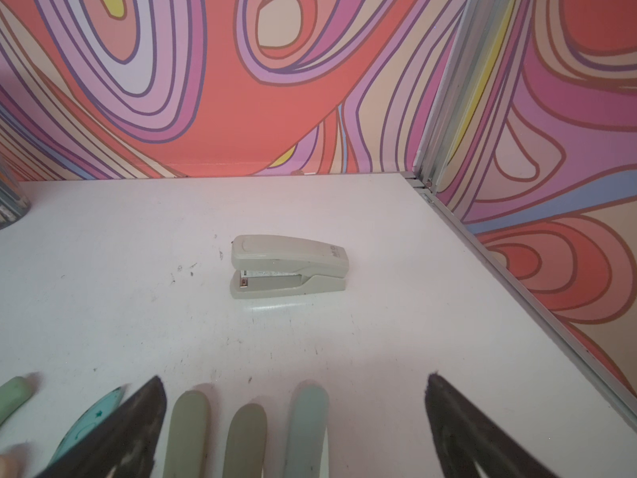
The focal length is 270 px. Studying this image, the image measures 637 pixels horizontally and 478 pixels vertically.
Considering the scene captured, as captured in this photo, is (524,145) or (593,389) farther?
(524,145)

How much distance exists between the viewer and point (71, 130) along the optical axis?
0.354 meters

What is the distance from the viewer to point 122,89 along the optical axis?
0.340 metres

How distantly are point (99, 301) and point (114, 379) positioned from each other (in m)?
0.076

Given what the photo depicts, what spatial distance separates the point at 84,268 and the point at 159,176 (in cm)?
20.5

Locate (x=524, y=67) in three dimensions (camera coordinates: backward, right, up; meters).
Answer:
(-0.306, 0.221, 0.172)

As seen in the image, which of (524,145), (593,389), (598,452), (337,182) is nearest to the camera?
(598,452)

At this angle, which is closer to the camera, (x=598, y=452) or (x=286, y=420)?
(x=286, y=420)

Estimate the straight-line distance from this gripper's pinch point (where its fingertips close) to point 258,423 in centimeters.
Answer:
9.2

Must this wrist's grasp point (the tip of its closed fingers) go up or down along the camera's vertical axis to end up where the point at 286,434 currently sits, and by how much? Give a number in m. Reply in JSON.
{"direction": "down", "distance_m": 0.063}

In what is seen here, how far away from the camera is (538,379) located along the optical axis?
227 mm

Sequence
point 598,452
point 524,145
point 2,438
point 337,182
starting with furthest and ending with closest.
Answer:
point 337,182 > point 524,145 > point 598,452 > point 2,438

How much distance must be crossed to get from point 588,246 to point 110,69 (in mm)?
560

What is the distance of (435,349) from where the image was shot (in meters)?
0.229

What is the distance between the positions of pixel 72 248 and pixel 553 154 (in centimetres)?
49.6

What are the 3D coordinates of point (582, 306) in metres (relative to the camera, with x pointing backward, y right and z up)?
(-0.271, 0.247, -0.059)

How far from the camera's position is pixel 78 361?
18.0cm

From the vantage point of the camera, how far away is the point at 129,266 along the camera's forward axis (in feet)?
0.827

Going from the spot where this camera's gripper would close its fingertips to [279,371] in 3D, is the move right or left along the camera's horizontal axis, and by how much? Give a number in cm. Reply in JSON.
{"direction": "left", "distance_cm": 2.3}

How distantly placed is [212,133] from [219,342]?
1.000 ft

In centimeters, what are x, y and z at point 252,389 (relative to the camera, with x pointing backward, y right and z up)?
(-18.2, -4.7, -9.7)

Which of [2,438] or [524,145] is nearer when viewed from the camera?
[2,438]

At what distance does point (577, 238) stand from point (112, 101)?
0.558m

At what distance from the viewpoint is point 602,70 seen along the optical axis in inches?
9.61

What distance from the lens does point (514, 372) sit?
0.746 ft

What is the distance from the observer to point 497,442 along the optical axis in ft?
0.230

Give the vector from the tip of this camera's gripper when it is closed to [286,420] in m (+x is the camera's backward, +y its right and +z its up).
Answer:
(-0.077, -0.015, -0.058)
